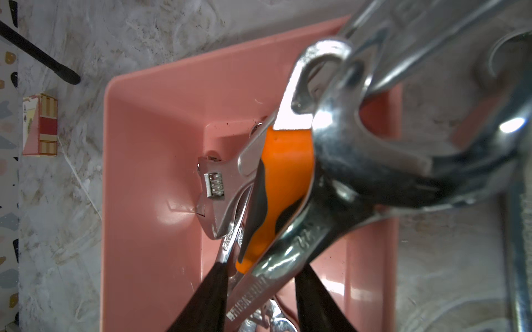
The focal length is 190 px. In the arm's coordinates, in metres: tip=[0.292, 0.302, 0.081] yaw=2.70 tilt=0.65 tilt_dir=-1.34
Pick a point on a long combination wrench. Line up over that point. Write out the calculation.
Long combination wrench: pixel (259, 284)
Going straight down, the gripper lands at: (263, 271)
Offset right in the picture ~ 0.002 m
Offset up in the picture ~ -0.002 m
Picture right, in the arm's axes = (cos(yaw), sin(yaw)) = (cos(2.70), sin(2.70)) = (-0.904, 0.427)
Picture up, in the arm's axes = (-sin(yaw), cos(yaw)) = (-0.427, -0.904)
Move = offset right * picture right + offset up * picture up = 0.002 * (-0.904, 0.427) + (-0.002) * (-0.427, -0.904) = (-0.001, 0.003) m
Target = tip + move = (0.292, 0.302) + (-0.001, 0.003) = (0.291, 0.305) m
Distance to move = sqrt((-0.001)**2 + 0.003**2) = 0.003 m
Lined up before the move (within 0.02 m)? 0.003 < 0.02, so yes
